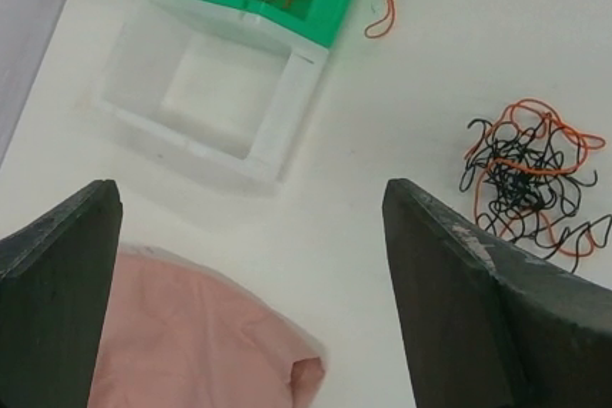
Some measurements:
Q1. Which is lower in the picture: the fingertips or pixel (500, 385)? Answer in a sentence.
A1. Pixel (500, 385) is lower in the picture.

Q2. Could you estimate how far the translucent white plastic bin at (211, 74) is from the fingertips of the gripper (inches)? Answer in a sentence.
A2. The translucent white plastic bin is located 17.6 inches from the end effector's fingertips.

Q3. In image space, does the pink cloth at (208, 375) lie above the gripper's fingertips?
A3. No.

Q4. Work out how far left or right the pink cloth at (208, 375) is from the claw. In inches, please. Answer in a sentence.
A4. The left-right offset of the pink cloth with respect to the end effector is 1.4 inches left.

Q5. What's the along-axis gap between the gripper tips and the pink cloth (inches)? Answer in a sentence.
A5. The approach depth from the fingertips to the pink cloth is about 2.7 inches.

